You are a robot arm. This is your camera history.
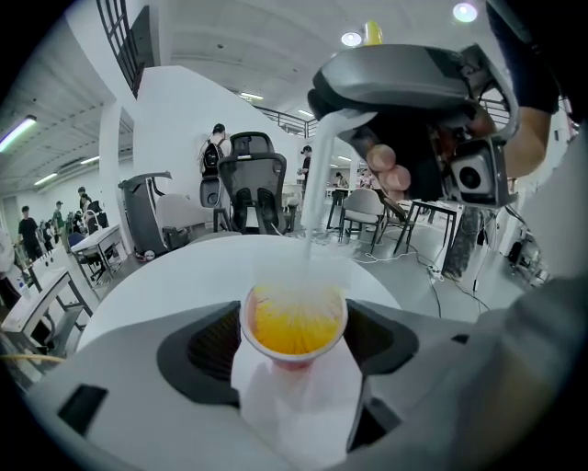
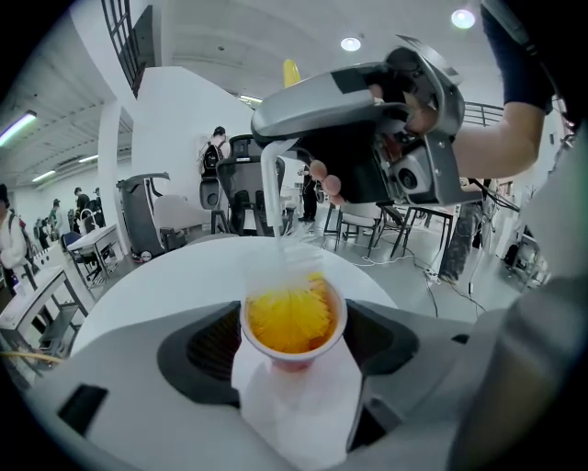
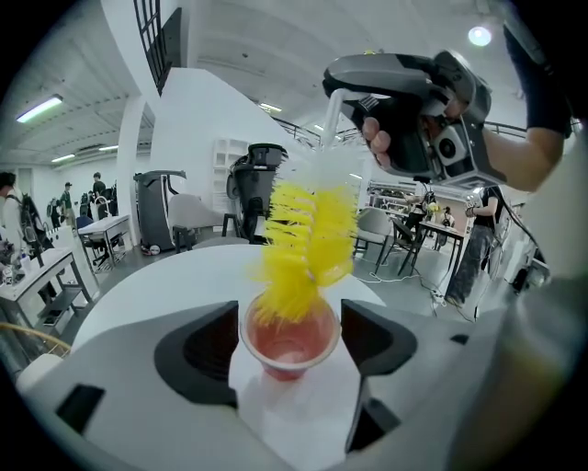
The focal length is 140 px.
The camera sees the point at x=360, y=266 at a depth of 181.2 cm.
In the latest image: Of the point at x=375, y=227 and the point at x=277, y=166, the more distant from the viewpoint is the point at x=375, y=227.
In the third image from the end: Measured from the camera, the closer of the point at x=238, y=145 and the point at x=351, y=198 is the point at x=238, y=145.
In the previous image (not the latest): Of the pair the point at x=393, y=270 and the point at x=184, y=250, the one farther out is the point at x=393, y=270.
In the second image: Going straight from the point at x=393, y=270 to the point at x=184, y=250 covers 183.5 cm.
